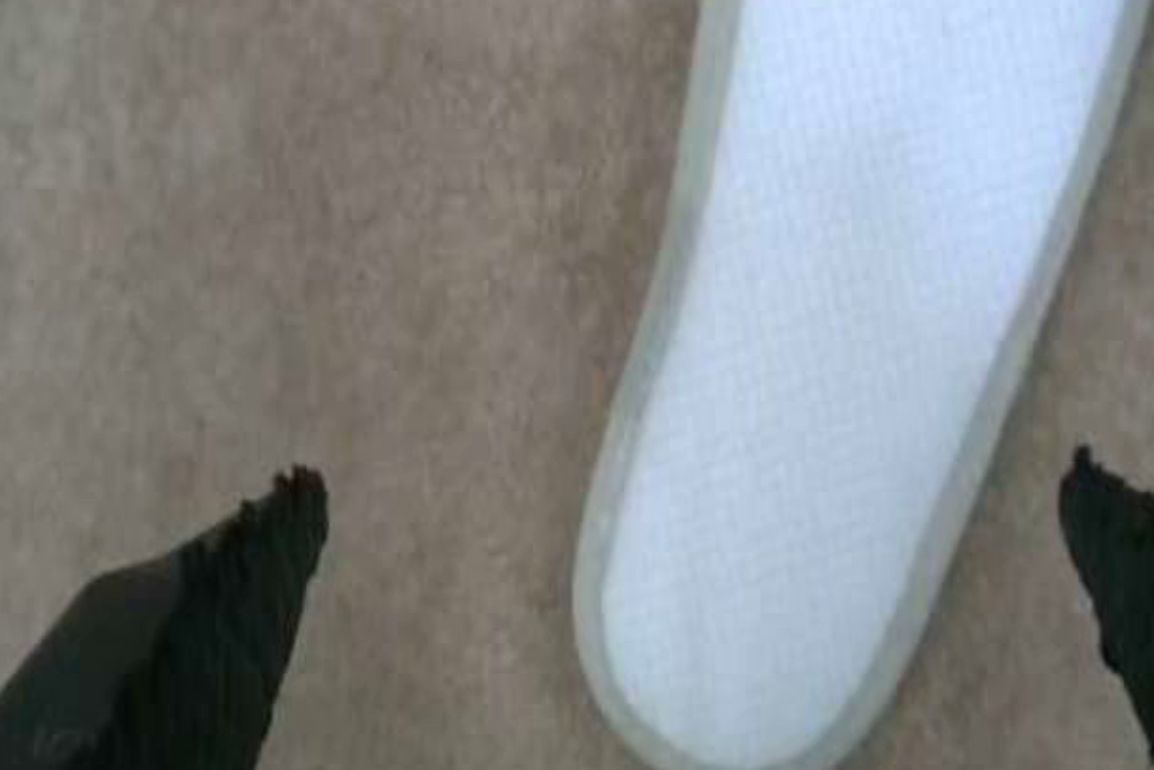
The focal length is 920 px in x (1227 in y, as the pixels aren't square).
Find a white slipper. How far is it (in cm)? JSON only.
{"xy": [924, 2], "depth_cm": 22.1}
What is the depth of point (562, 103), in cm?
27.6
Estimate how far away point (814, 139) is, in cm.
22.3
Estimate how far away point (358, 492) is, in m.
0.279
